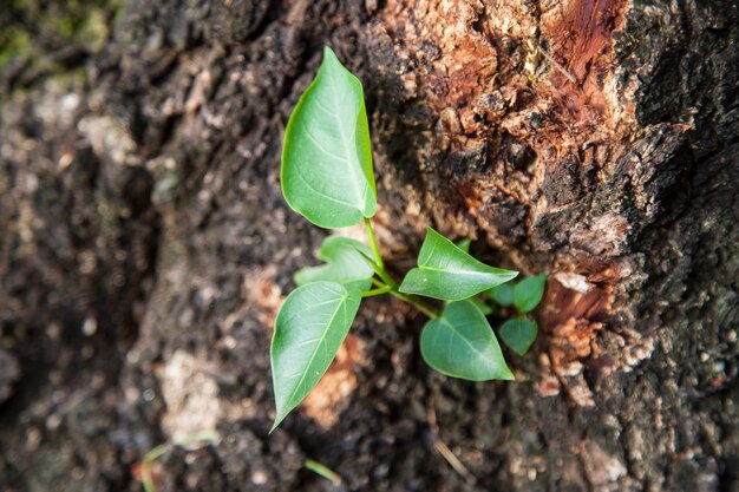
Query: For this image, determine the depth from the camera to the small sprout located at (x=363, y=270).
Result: 292mm
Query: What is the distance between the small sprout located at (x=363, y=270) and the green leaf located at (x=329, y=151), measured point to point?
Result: 43mm
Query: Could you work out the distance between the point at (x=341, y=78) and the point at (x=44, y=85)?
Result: 153mm
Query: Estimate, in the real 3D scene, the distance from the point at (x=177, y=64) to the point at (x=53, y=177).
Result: 76mm
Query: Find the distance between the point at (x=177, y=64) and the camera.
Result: 326mm
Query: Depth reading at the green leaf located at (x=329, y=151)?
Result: 277mm
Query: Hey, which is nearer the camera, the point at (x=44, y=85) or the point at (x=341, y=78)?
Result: the point at (x=341, y=78)
